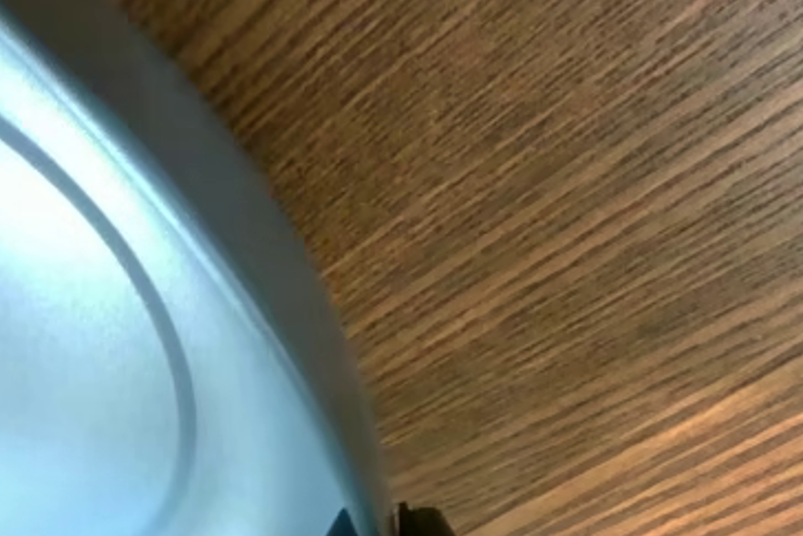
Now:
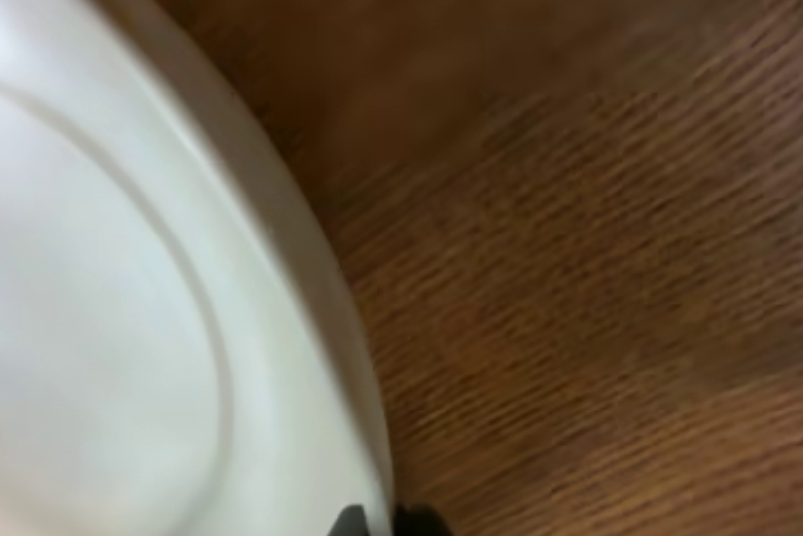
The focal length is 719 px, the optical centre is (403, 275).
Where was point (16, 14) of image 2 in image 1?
out of view
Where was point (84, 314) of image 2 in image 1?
out of view
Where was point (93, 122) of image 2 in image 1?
out of view
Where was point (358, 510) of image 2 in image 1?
on the gripper
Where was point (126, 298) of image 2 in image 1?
out of view
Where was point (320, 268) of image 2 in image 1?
out of view
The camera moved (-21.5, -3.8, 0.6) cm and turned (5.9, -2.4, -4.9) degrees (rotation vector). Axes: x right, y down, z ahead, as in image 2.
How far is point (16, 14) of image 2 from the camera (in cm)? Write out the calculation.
In image 1: out of view, so can't triangulate
Estimated depth ≈ 11.8 cm
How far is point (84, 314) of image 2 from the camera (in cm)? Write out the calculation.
In image 1: out of view, so can't triangulate
Estimated depth ≈ 14.1 cm
